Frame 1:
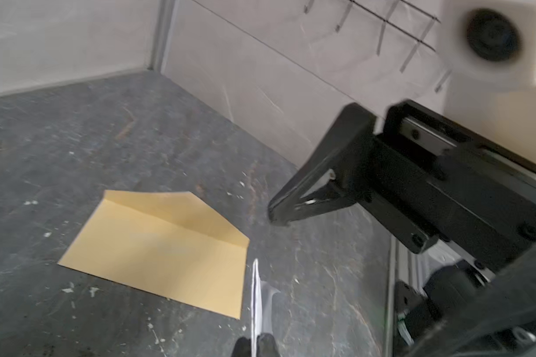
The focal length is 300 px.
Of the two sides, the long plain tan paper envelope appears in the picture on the left.
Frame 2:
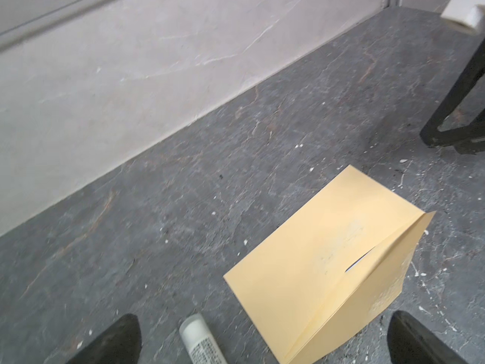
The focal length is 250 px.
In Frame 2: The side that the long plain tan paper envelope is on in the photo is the right.
